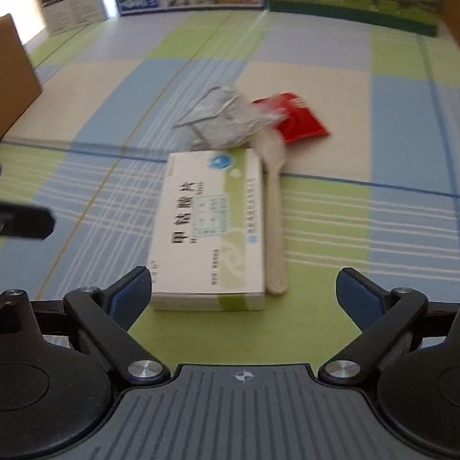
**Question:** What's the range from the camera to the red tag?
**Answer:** 27.9 cm

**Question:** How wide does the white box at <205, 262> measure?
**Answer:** 6.9 cm

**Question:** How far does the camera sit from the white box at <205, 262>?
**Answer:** 19.4 cm

